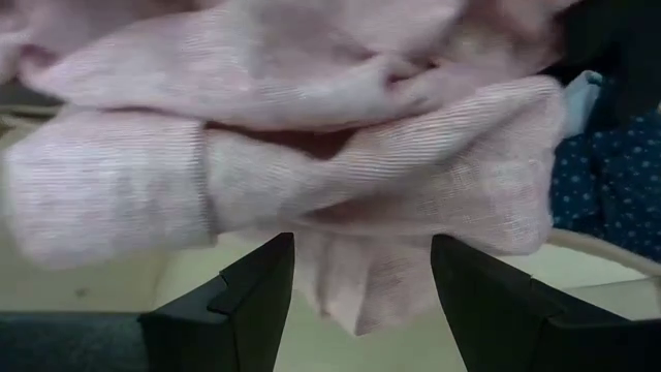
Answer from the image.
Projected onto the approach axis, the distance from the fingertips to the dark blue dotted garment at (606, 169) comes to 149 mm.
In the photo, the dark blue dotted garment is found to the right of the gripper.
